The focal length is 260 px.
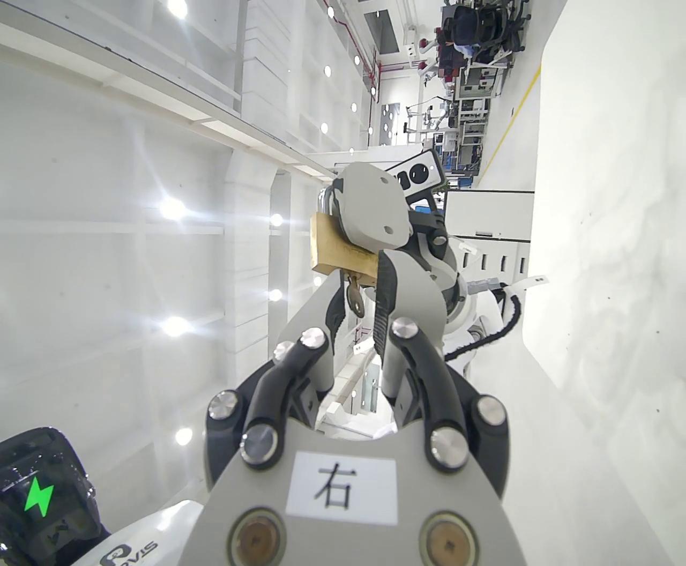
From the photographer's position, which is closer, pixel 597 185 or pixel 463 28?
pixel 597 185

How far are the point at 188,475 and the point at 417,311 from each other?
516.6 centimetres

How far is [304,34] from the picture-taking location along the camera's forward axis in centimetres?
469.1

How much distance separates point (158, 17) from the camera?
2.688 meters

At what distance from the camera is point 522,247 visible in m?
1.816

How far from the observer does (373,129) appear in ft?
23.465

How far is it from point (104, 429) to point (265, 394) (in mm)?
4136

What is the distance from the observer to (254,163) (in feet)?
12.822

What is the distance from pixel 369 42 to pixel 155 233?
7207 millimetres

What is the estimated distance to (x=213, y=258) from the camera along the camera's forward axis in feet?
12.379

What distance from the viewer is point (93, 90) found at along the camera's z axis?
213.6cm

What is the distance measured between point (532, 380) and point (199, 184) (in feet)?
14.085

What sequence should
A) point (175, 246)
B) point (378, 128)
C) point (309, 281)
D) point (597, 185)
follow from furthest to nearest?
point (378, 128), point (309, 281), point (175, 246), point (597, 185)

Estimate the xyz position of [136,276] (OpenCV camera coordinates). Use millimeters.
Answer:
(-2423, 110, 2835)

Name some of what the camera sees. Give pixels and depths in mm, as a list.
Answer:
- small silver metal key [353,300]: 144 mm
- squat brass padlock [334,247]: 149 mm

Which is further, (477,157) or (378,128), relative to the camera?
(378,128)

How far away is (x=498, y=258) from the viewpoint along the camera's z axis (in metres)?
1.882

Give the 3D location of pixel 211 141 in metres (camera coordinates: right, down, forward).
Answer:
(-1.858, -1.736, 3.440)
